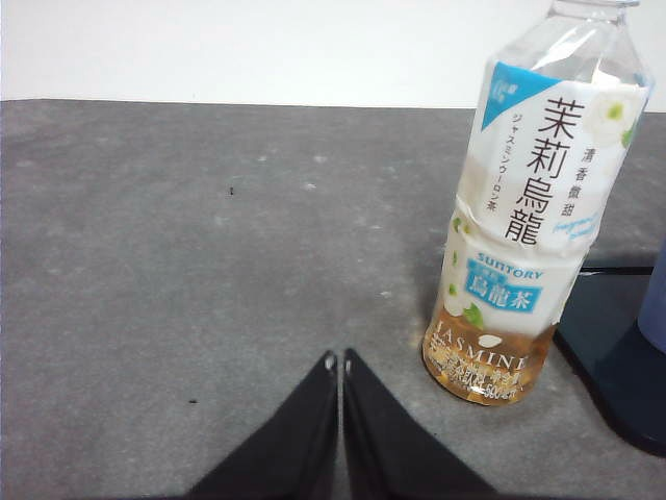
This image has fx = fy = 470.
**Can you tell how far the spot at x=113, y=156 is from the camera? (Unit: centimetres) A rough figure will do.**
Approximately 50 centimetres.

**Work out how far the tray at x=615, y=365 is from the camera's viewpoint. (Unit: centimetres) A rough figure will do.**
Somewhere near 28 centimetres.

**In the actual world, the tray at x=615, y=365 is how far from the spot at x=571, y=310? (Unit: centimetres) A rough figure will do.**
Around 5 centimetres.

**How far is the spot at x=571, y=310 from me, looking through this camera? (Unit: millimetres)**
Depth: 325 millimetres.

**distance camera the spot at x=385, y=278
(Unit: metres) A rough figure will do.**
The spot at x=385, y=278 sits about 0.35 metres away.

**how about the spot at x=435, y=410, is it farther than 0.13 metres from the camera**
Yes.

